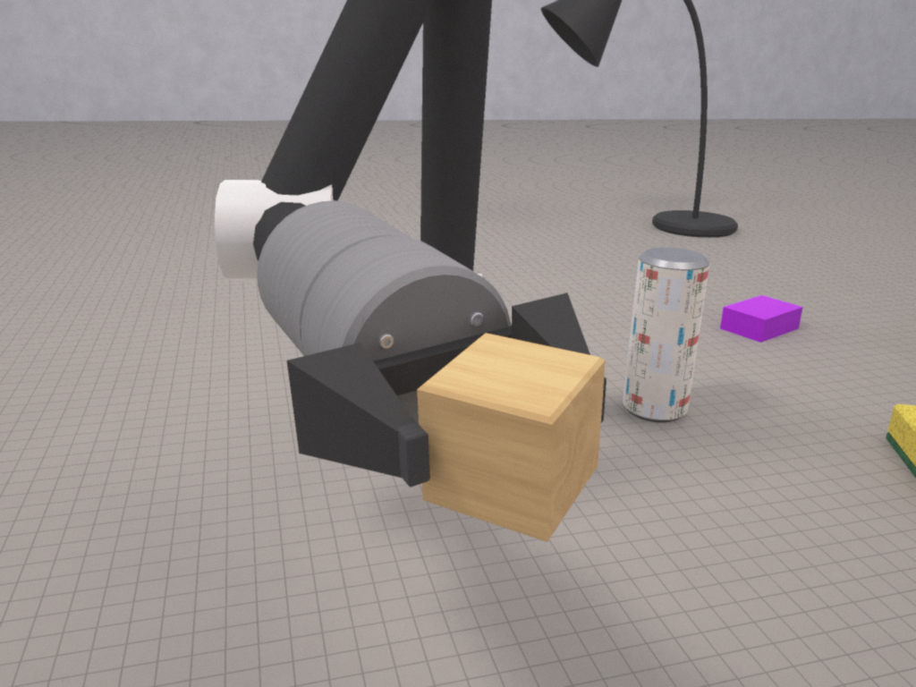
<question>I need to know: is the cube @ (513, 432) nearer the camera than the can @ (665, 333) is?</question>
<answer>Yes.</answer>
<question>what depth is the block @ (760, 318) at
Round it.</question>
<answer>About 78 cm.</answer>
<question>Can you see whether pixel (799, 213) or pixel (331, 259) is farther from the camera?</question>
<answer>Pixel (799, 213).</answer>
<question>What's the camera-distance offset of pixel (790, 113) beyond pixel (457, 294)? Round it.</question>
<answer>About 313 cm.</answer>
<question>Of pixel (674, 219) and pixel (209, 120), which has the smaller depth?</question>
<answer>Pixel (674, 219).</answer>
